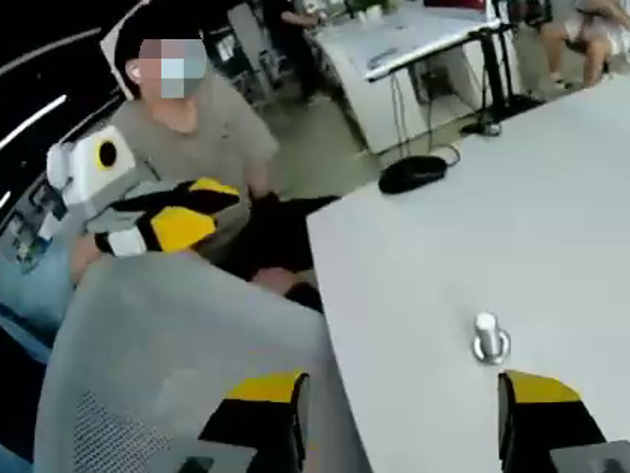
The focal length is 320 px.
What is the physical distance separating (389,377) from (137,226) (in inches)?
10.78

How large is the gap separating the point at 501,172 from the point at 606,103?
0.325 meters

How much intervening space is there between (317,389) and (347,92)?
191.8 cm

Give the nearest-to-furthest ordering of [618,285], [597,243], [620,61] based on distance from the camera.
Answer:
[618,285]
[597,243]
[620,61]

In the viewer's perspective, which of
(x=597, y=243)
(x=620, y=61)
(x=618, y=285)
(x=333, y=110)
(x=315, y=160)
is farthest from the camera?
(x=333, y=110)

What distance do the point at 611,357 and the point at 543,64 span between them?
9.688 ft

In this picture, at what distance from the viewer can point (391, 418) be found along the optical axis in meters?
0.266

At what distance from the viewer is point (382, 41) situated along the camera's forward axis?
631 millimetres

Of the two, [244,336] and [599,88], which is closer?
[244,336]

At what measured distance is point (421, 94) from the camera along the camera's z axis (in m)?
2.297

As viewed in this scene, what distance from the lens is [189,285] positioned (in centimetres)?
30.2

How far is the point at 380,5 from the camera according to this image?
106.38 inches

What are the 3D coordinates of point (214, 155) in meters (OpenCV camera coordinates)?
(-0.278, -0.211, 0.814)

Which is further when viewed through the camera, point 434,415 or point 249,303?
point 249,303

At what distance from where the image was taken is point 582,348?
0.200 m

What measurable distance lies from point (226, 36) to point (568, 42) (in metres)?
4.170

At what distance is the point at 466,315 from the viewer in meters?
0.298

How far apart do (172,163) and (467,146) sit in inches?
26.37

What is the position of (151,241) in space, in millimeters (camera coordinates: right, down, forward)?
(-134, 4, 233)

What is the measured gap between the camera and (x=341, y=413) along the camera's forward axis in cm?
32.9

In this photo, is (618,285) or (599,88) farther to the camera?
(599,88)

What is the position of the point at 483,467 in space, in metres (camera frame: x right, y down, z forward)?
(0.126, 0.198, 0.187)

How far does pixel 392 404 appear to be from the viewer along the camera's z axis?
0.275 meters
